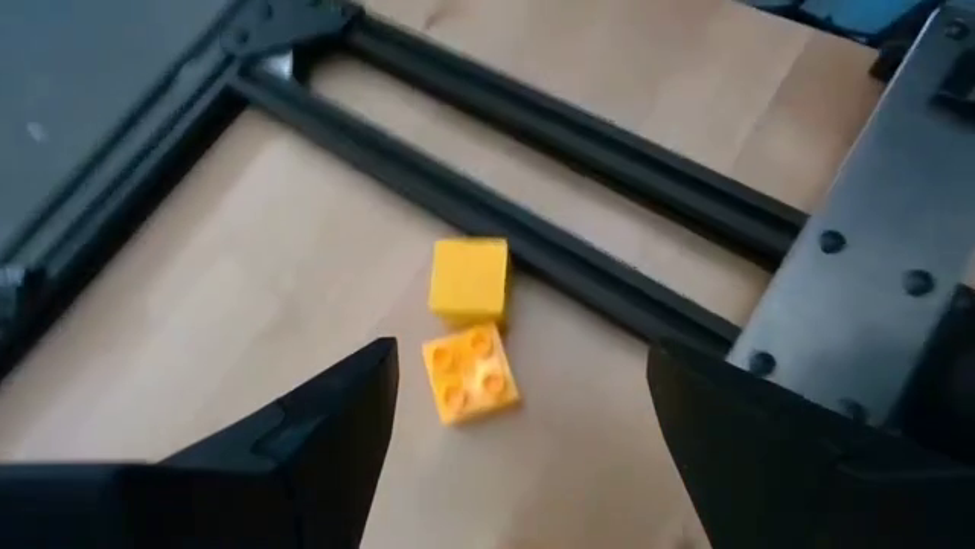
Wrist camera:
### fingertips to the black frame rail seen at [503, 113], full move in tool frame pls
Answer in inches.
left: 0.2 inches / up: 1.8 inches / forward: 6.3 inches

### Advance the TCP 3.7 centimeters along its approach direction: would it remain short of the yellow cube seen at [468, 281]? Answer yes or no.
yes

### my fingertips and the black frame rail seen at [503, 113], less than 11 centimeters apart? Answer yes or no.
no

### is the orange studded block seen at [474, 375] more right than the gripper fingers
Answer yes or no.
no

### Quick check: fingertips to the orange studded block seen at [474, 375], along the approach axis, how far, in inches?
approximately 3.0 inches

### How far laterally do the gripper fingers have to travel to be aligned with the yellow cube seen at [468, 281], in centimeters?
left: 1.9 centimeters

